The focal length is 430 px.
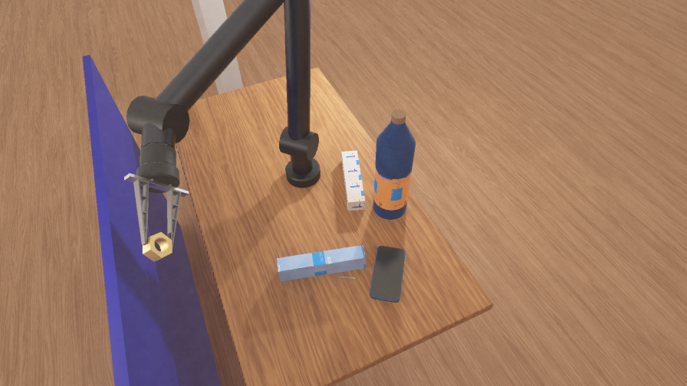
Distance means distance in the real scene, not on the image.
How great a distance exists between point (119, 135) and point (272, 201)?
49.6cm

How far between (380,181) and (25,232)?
1704 mm

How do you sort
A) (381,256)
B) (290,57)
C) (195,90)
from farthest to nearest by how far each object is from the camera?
(381,256) > (290,57) > (195,90)

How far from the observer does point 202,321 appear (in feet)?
4.943

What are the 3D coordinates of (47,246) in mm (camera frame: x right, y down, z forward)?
(-1248, 228, 1797)

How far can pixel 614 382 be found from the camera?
1401mm

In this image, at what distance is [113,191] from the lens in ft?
3.056

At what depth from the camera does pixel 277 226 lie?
1.096 metres

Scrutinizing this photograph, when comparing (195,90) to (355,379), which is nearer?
(195,90)

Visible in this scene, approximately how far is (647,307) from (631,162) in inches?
31.05

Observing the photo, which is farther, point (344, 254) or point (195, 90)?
point (344, 254)

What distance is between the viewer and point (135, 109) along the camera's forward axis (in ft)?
2.513

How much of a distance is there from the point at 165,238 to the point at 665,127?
250.8 centimetres

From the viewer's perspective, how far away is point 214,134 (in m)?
1.332

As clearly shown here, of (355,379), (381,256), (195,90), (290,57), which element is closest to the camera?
(195,90)

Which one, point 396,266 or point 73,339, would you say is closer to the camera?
point 396,266

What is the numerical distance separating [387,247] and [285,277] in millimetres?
255

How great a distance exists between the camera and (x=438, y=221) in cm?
184.2

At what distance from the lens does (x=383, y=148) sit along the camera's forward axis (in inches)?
36.68

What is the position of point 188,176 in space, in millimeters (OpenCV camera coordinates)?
(-444, -47, 1217)

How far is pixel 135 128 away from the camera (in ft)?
2.552

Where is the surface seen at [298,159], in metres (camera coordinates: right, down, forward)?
(-0.118, -0.088, 1.120)

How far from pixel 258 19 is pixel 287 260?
0.513 metres
